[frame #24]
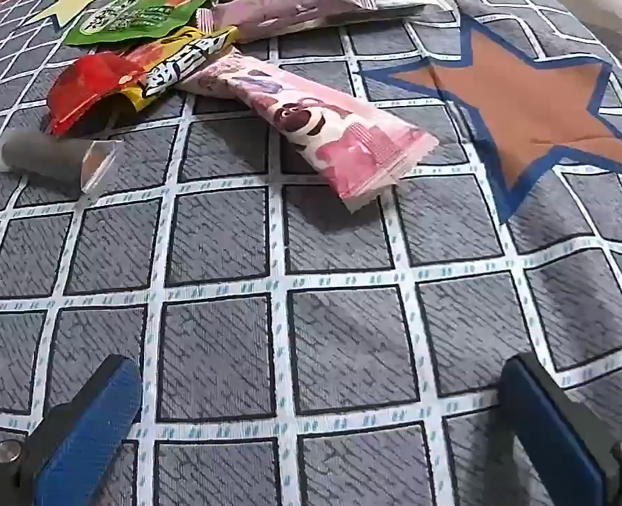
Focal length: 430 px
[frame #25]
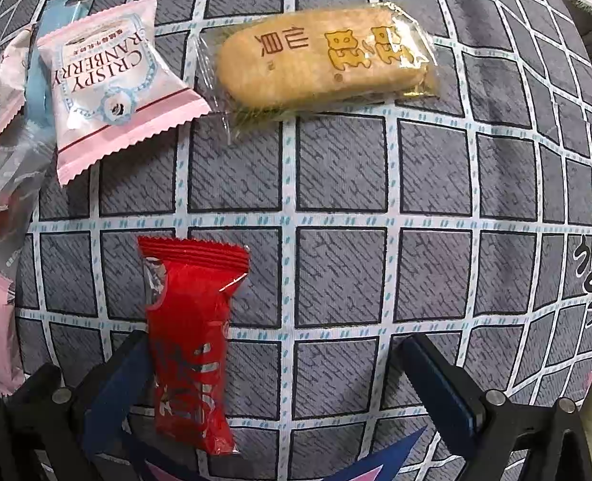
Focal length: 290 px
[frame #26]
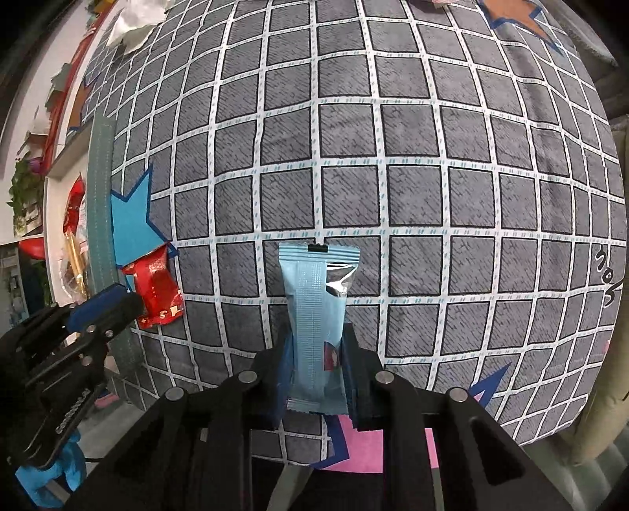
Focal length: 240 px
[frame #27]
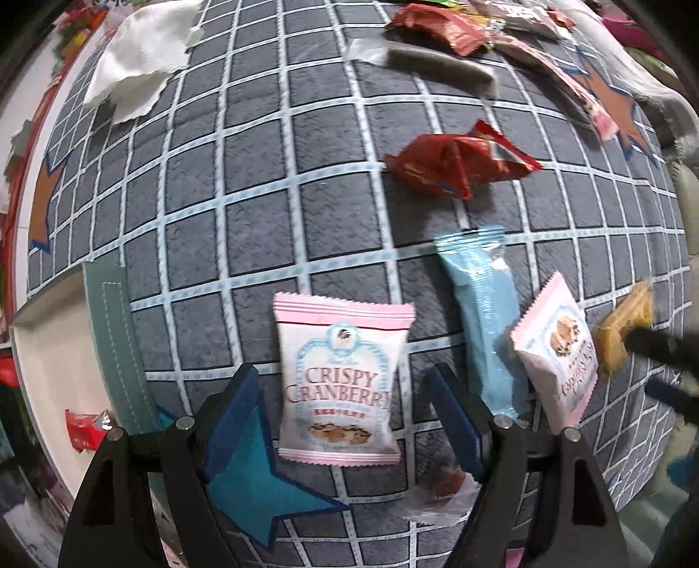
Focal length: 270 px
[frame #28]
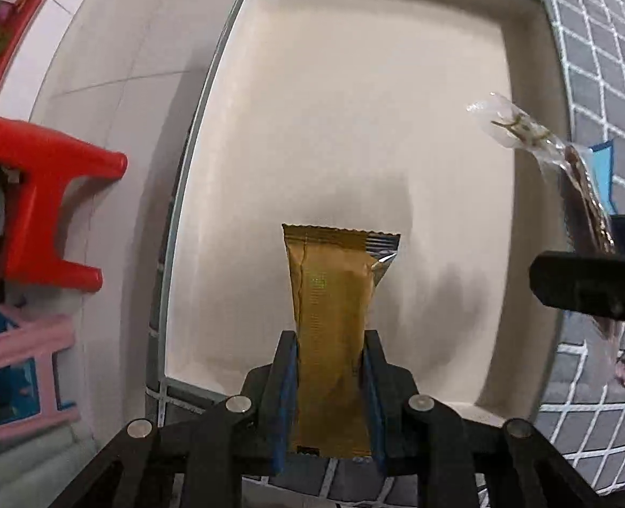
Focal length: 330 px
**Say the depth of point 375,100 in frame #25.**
10 cm

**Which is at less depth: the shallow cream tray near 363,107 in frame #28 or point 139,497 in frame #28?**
point 139,497 in frame #28

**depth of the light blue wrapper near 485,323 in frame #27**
11 cm

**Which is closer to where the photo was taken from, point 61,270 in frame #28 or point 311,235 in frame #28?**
point 311,235 in frame #28

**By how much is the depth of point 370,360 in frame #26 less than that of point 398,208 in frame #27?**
3 cm

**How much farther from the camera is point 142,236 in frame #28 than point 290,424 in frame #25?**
72 cm

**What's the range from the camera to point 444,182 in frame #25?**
11 cm

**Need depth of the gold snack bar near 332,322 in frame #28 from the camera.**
11 cm

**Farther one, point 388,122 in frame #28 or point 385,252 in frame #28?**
point 388,122 in frame #28

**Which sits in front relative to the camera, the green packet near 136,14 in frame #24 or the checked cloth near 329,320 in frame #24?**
the checked cloth

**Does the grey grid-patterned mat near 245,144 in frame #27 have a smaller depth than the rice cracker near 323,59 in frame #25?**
no

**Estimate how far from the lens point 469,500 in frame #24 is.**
11 cm

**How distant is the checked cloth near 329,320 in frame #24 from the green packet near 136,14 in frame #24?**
27 cm

